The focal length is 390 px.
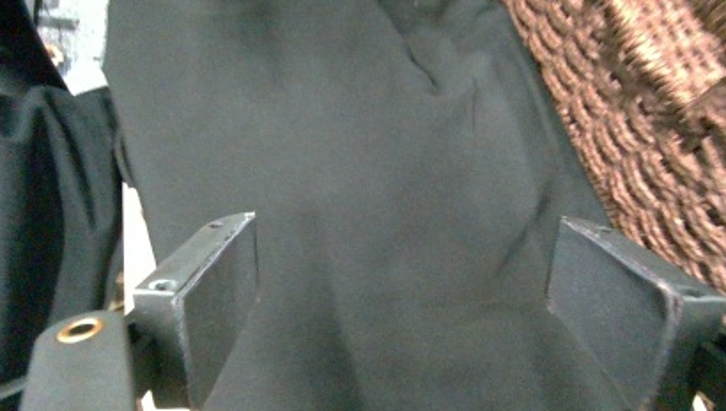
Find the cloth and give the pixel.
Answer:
[344, 126]

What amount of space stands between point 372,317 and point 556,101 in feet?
0.56

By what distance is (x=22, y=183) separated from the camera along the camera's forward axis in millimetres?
235

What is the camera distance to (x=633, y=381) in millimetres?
71

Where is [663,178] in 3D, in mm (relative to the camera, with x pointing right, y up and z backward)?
(131, 12, -167)

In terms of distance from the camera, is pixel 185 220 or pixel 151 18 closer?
pixel 185 220

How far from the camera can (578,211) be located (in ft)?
0.60

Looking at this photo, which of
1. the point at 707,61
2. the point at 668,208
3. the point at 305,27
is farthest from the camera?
the point at 305,27

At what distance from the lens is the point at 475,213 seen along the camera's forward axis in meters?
0.17

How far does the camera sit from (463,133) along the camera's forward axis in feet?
0.60

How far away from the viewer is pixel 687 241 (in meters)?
0.16

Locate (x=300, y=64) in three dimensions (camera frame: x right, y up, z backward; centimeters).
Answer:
(-3.2, 7.2, -19.8)

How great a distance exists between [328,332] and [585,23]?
192mm

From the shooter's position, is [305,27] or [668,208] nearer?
[668,208]

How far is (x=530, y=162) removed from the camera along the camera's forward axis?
0.600 ft

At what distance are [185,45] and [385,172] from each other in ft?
0.41

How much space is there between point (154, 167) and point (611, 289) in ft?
0.58

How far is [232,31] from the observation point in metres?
0.20
